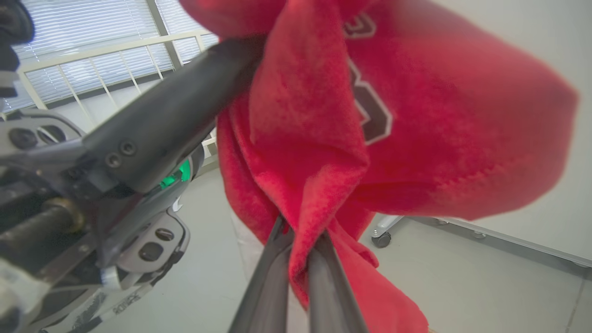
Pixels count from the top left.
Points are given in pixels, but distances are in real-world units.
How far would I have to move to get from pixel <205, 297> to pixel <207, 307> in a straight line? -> 2.8cm
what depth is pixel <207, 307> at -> 56.5cm
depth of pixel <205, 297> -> 58.4cm
